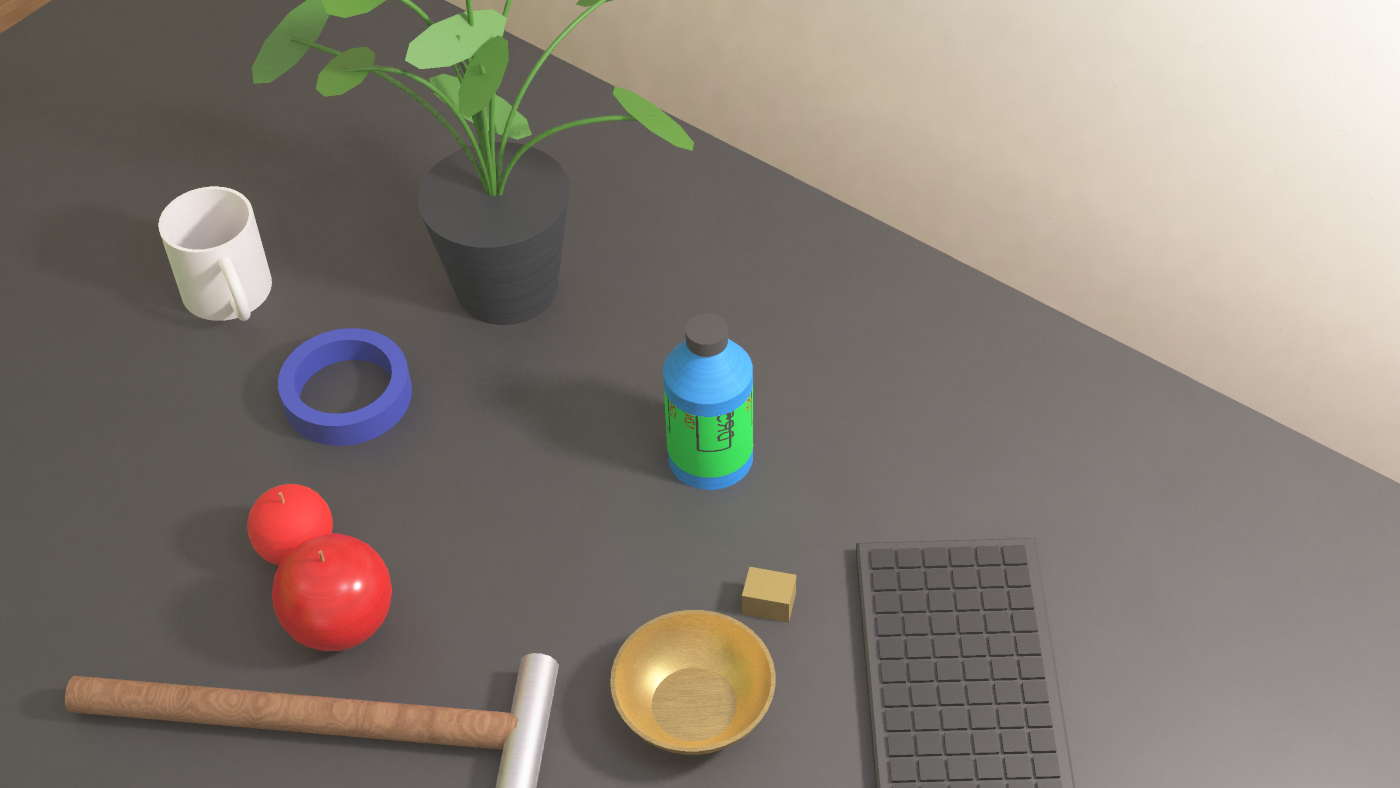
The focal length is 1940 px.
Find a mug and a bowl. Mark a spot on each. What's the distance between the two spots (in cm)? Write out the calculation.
Mug: pixel (223, 268), depth ~ 152.6 cm
Bowl: pixel (693, 681), depth ~ 134.7 cm
Difference across the image ~ 47.4 cm
Depth difference = 152.6 - 134.7 = 17.9 cm
Distance = sqrt(difference across the image**2 + depth difference**2) = sqrt(47.4**2 + 17.9**2) = 50.7 cm
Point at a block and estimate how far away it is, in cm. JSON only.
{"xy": [769, 594], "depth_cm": 136.9}
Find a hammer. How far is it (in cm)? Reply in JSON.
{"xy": [346, 714], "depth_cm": 131.3}
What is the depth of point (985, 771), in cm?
128.2
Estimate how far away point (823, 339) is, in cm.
155.5
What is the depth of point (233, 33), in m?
1.821
